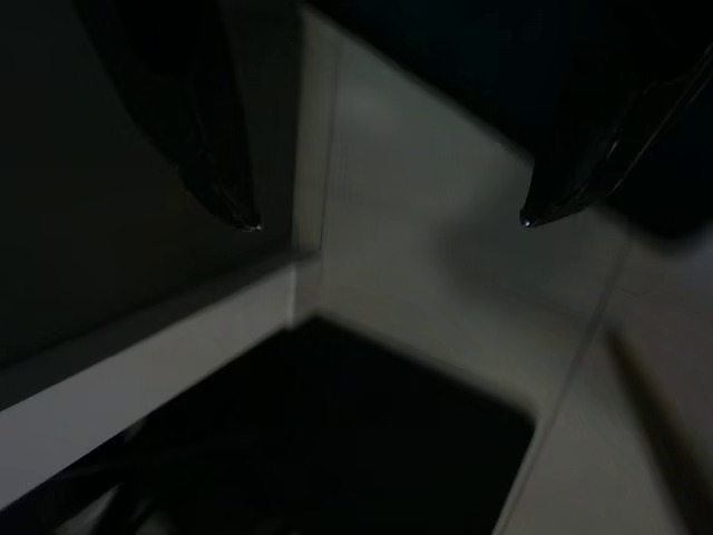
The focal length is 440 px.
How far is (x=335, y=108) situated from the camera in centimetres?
93.9

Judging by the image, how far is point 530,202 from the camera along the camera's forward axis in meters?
0.110

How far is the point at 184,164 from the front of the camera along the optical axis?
84mm

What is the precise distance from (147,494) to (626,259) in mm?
1023

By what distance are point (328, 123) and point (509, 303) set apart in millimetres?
540

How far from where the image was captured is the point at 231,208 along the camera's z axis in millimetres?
98

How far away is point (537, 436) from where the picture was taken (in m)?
0.982

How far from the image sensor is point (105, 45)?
0.064 meters

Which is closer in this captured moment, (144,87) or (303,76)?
(144,87)

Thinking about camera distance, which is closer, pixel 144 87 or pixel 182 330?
pixel 144 87

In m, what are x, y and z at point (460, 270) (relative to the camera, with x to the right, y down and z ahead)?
(0.213, -0.017, 0.929)

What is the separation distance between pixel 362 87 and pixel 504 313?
54.2cm

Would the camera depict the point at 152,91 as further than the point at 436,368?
No

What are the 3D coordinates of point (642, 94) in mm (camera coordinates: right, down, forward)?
(45, -29, 70)

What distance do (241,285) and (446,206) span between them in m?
0.456

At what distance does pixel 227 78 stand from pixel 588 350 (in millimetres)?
920

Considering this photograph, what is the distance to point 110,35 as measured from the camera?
0.202 ft

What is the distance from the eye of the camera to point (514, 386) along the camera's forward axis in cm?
96.5

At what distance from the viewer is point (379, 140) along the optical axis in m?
0.914

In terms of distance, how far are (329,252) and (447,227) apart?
320 millimetres

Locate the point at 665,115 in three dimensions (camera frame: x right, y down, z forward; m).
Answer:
(0.050, -0.027, 0.072)
